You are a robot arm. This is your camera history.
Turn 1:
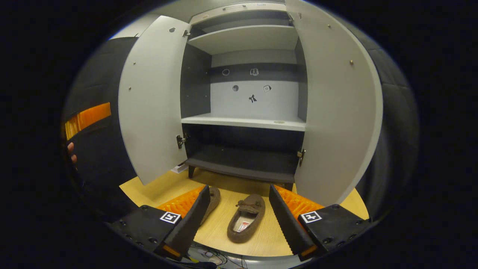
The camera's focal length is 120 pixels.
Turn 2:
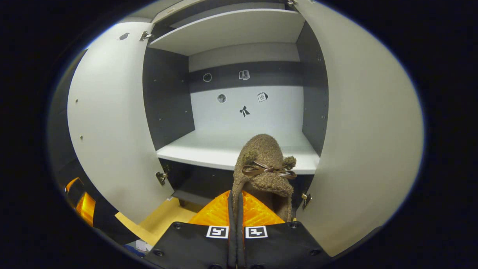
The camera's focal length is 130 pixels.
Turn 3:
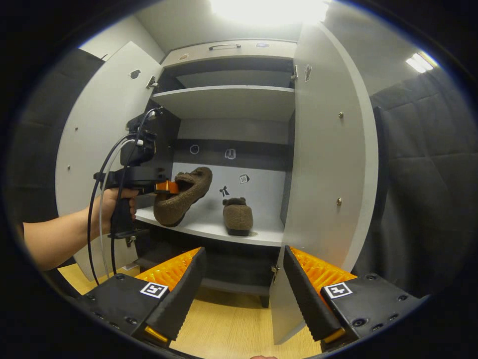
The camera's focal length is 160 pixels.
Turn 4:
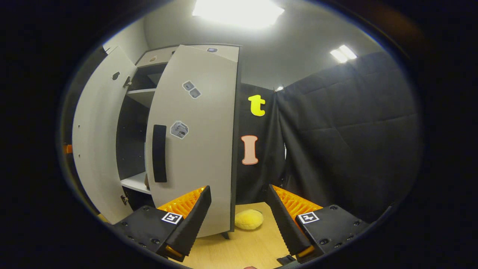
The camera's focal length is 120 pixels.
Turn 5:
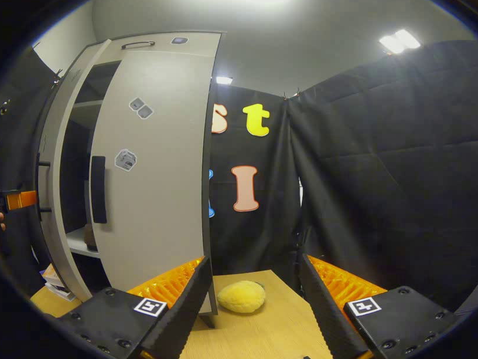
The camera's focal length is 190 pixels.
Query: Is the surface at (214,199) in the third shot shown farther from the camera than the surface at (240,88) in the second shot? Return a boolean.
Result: true
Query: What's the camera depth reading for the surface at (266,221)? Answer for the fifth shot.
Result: 121.3cm
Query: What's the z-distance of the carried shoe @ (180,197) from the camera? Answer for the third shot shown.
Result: 35.9cm
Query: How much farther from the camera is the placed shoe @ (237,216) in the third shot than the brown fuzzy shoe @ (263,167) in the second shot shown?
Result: 23.5cm
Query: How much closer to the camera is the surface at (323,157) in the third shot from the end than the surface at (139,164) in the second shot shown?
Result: 9.6cm
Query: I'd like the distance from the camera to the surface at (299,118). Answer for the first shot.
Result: 50.2cm
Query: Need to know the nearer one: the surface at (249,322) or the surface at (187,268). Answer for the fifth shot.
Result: the surface at (187,268)
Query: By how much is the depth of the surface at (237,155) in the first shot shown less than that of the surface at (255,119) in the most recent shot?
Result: 67.3cm
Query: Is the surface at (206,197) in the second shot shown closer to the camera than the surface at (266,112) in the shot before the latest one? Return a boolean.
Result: true
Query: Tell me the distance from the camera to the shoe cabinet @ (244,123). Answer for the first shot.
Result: 36.9cm
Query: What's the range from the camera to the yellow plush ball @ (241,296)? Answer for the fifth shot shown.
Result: 58.4cm
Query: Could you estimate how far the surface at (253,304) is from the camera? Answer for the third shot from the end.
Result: 37.5cm
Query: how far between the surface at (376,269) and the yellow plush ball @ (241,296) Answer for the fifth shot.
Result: 60.4cm
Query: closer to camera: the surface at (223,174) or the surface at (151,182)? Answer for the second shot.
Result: the surface at (151,182)
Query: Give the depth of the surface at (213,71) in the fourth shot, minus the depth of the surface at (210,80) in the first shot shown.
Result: -29.1cm
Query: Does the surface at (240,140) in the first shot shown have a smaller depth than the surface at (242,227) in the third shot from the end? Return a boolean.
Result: false
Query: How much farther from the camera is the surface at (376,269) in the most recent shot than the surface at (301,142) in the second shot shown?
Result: 19.5cm
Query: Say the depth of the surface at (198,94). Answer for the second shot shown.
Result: 53.3cm
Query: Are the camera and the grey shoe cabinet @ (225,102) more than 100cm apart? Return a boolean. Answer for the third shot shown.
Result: false
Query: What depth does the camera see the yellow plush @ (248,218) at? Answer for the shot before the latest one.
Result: 53.7cm
